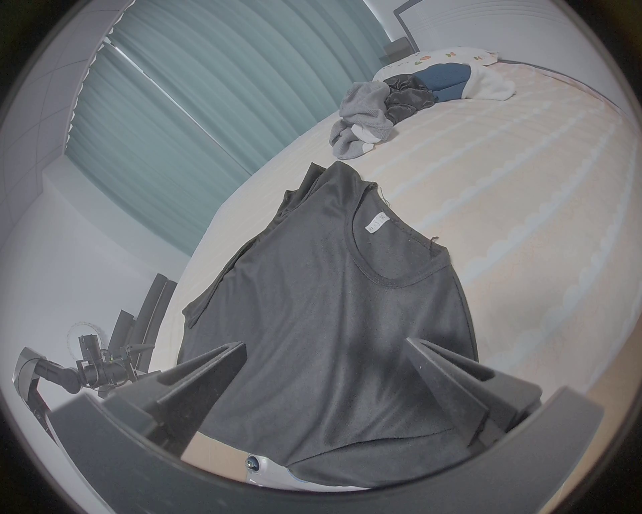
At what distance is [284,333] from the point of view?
207 mm

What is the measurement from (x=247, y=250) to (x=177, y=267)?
2.502 meters

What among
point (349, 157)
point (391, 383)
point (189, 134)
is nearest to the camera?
point (391, 383)

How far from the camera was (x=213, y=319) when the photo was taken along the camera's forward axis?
338 mm

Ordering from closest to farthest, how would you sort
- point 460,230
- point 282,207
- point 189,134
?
point 460,230 → point 282,207 → point 189,134

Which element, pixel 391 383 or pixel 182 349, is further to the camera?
pixel 182 349

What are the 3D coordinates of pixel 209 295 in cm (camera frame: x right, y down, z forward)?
(-29.9, 10.2, 41.2)

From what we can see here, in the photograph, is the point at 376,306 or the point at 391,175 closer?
the point at 376,306

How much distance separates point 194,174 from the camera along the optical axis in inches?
56.33

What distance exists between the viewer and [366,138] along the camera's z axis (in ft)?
1.138

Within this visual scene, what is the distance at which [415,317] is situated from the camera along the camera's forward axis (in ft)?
0.428

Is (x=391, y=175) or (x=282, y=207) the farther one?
(x=282, y=207)

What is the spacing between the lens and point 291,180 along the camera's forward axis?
1.747 feet

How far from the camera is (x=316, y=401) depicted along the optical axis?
0.135 m

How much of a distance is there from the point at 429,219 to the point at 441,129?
242 mm

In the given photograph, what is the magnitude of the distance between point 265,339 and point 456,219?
0.908 feet

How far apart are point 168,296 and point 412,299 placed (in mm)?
2576

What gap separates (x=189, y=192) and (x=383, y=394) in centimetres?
225.0

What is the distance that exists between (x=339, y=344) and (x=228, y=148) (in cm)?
180.1

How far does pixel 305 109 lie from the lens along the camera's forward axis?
116.6cm

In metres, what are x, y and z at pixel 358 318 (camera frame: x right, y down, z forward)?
(0.037, 0.059, 0.163)

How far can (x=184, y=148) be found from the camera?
120.3 cm

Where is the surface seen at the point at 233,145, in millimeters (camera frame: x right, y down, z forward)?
(-786, -1012, 1305)
